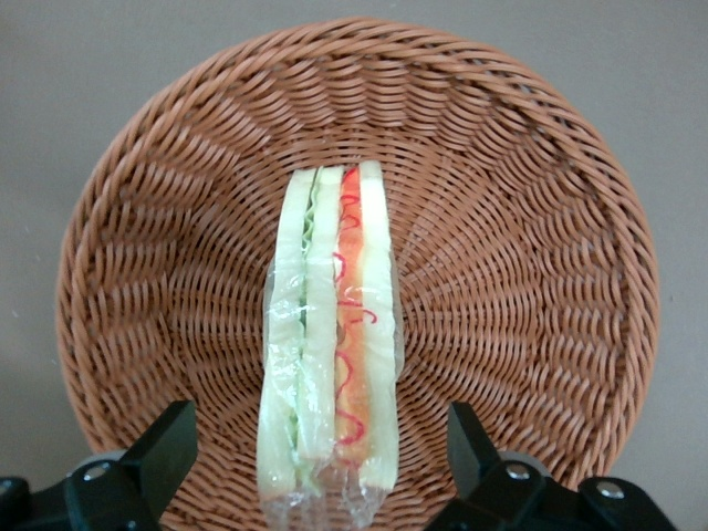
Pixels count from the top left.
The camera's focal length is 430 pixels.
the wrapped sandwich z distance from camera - 0.14 meters.
